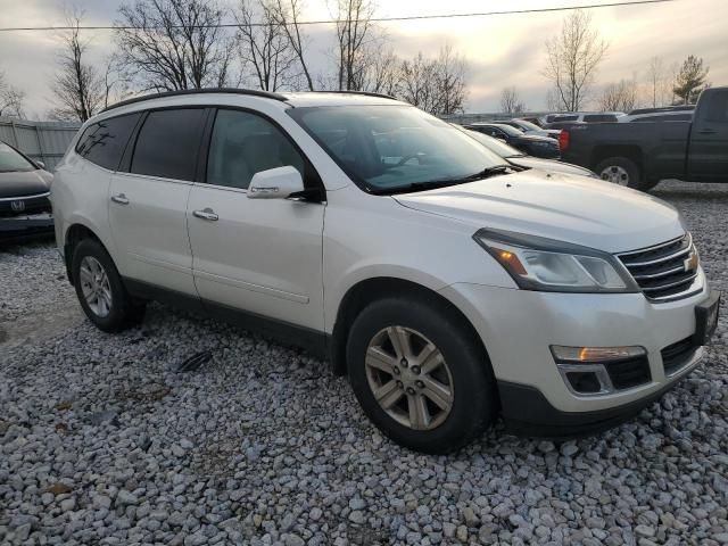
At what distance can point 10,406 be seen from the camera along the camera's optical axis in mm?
3543

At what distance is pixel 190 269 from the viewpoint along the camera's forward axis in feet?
12.2

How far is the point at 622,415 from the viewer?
8.04 ft

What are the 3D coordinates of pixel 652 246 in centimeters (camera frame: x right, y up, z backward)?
(127, 12, -253)

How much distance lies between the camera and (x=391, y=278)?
8.80 ft

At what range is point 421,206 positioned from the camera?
8.86 feet

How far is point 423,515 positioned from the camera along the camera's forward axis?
2.43 m

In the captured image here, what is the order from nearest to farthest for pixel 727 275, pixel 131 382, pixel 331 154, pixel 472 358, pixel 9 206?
pixel 472 358 → pixel 331 154 → pixel 131 382 → pixel 727 275 → pixel 9 206

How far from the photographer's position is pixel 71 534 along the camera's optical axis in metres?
2.42

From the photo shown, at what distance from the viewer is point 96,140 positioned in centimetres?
467

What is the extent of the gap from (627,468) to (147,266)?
128 inches

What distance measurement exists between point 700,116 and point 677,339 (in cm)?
878

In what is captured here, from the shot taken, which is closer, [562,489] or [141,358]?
[562,489]

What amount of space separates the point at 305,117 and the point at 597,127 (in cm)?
846

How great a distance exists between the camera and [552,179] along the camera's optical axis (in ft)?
11.0

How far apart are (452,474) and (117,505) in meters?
1.53

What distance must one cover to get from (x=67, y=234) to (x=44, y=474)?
8.24 feet

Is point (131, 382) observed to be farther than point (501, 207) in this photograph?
Yes

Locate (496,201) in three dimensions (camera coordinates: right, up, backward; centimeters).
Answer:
(64, 34, -275)

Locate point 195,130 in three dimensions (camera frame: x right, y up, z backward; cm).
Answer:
(-111, 94, -378)

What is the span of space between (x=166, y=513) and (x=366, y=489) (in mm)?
889

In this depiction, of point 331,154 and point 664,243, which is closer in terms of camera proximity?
point 664,243

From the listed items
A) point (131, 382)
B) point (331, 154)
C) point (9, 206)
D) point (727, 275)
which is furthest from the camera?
point (9, 206)
